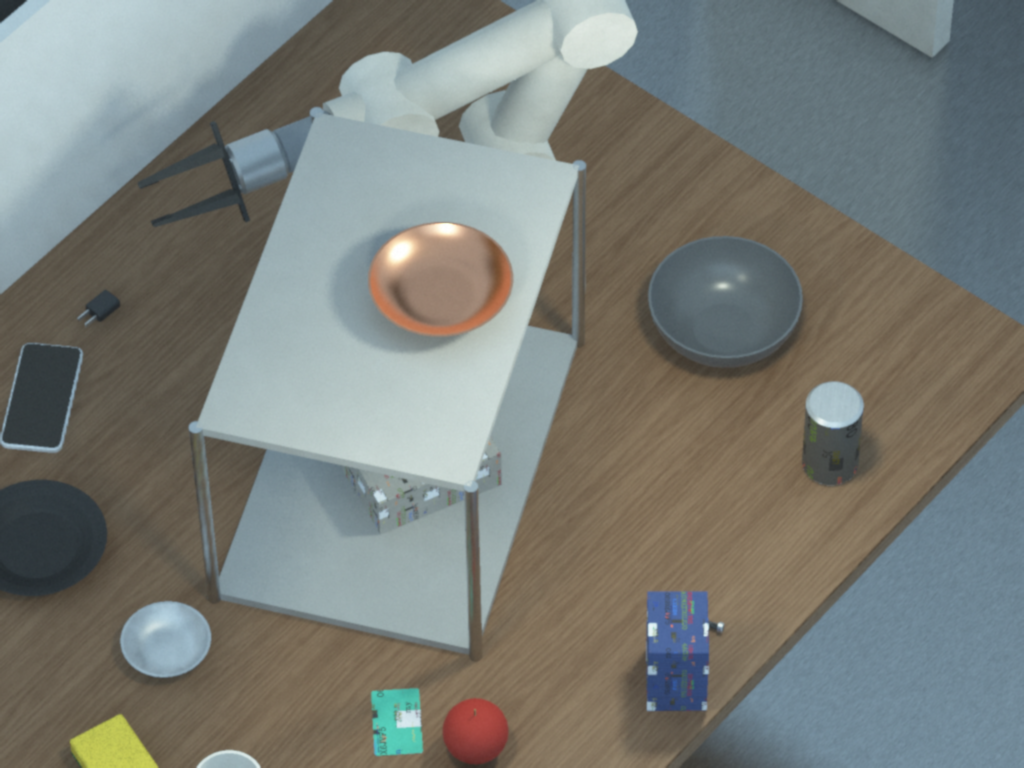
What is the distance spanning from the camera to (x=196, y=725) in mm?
5184

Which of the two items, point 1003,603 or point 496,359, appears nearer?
point 496,359

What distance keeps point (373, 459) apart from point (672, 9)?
73.11 inches

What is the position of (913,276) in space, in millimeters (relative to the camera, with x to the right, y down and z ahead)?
(483, -129, 5556)

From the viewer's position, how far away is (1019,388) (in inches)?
214.75

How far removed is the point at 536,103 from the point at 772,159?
1.138 meters

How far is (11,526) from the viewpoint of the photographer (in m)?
5.344

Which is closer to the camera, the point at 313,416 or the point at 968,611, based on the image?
the point at 313,416

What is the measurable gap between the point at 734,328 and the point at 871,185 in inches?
41.05

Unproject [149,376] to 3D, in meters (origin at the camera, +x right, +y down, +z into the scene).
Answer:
(-0.430, -0.009, 5.477)

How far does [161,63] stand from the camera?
219.23 inches

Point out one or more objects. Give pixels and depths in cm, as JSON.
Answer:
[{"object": "card", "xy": [396, 722], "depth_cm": 518.3}]

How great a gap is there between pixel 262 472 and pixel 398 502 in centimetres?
18.6

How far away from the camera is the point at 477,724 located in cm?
510.3

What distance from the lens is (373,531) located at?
5325 millimetres

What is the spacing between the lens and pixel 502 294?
5100mm

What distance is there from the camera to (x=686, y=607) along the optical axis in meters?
5.131

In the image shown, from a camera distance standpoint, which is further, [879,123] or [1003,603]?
[879,123]
